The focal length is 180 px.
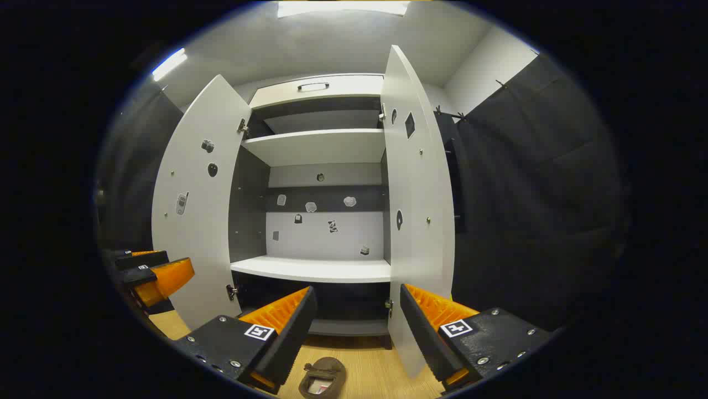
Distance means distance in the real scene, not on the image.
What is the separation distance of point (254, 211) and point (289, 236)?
0.639 feet

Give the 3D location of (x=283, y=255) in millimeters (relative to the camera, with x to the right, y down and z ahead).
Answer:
(-314, 254, 703)

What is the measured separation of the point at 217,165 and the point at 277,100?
0.373 meters

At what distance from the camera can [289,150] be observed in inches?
24.58

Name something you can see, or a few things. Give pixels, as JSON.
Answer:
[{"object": "light wooden floor", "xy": [381, 371]}]

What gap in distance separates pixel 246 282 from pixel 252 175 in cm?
47.7

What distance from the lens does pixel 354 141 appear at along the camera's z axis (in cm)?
58.7

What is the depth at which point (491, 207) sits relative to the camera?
33.23 inches

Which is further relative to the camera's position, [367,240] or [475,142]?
[475,142]

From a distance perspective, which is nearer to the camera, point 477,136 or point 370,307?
point 370,307

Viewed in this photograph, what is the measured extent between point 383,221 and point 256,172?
58.5 cm

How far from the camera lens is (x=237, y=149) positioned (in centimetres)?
49.0

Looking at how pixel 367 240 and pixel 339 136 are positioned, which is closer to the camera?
pixel 339 136

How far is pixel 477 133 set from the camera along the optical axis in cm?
93.3

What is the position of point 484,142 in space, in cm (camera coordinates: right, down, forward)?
(86.1, -46.1, 87.9)

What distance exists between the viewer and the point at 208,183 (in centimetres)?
36.6

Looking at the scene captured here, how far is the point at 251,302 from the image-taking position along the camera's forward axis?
504mm

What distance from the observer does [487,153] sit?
0.872 meters
